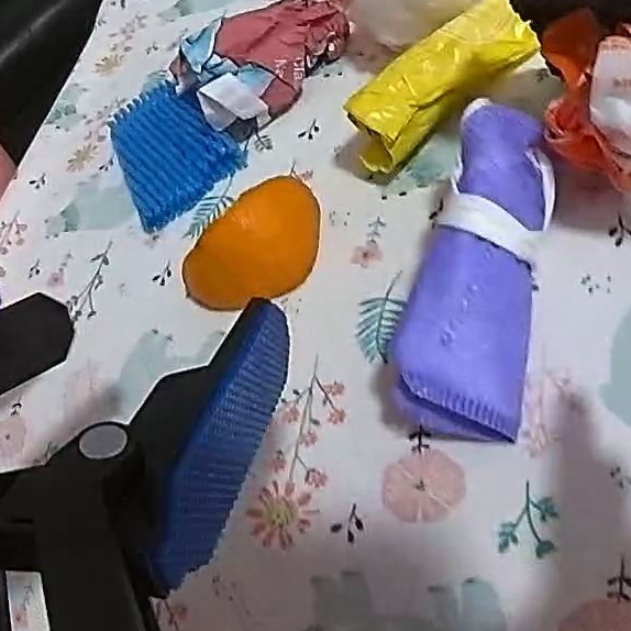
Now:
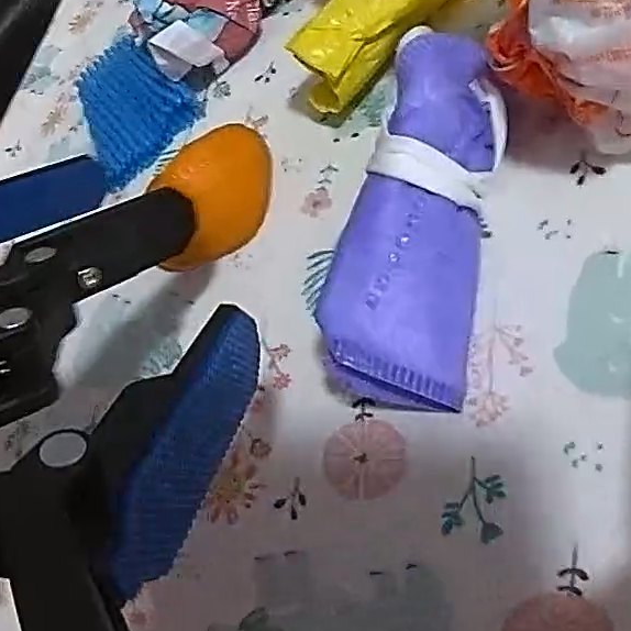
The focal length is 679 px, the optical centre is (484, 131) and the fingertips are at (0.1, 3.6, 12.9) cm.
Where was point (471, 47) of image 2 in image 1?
[526, 120]
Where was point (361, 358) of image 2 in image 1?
[434, 391]
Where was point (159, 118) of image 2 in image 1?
[202, 165]
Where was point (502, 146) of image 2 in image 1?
[551, 209]
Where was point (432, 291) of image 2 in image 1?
[499, 333]
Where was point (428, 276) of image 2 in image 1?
[495, 320]
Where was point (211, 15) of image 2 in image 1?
[259, 71]
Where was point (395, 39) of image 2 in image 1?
[449, 107]
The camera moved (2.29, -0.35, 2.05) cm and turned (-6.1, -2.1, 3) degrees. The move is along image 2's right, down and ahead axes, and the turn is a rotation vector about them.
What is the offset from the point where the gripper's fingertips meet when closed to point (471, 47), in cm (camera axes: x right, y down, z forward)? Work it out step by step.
Same point in image 1: (526, 120)
Lens distortion: small
With the camera's turn undone = (526, 120) rotated by (6.1, 2.1, -3) degrees = (549, 44)
Parallax in x = 549 - 471 = 78 px
Pixels from centre = 549 - 484 = 65 px
Depth = (focal length * move right - pixels from centre * move ahead) / parallax = (679 * 2.29 - 65 * 2.05) / 78 = (1554.91 - 133.25) / 78 = 1421.66 / 78 = 18.2 cm
Right of the camera = (x - centre x) * depth / focal length = (471 - 484) * 18.2 / 679 = -0.3 cm
Down from the camera = (y - centre y) * depth / focal length = (47 - 131) * 18.2 / 679 = -2.3 cm
Offset = (right, down, depth) - fingertips = (-0.3, -2.3, 18.2) - (0.1, 3.6, 12.9) = (-0.4, -5.9, 5.3) cm
If I closed now, would that point be between the fingertips? no
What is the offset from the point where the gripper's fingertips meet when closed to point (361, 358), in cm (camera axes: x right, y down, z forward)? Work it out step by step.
Same point in image 1: (434, 391)
Lens distortion: significant, but it mostly cancels in the depth
With the camera's turn undone = (434, 391) rotated by (6.1, 2.1, -3) degrees = (472, 312)
Parallax in x = 472 - 361 = 111 px
Pixels from centre = 472 - 484 = -12 px
Depth = (focal length * move right - pixels from centre * move ahead) / parallax = (679 * 2.29 - (-12) * 2.05) / 111 = (1554.91 - (-24.6)) / 111 = 1579.51 / 111 = 14.2 cm
Right of the camera: about -2.7 cm
Down from the camera: about 5.0 cm
Offset = (right, down, depth) - fingertips = (-2.7, 5.0, 14.2) - (0.1, 3.6, 12.9) = (-2.8, 1.4, 1.3) cm
If I closed now, would that point be between the fingertips? maybe
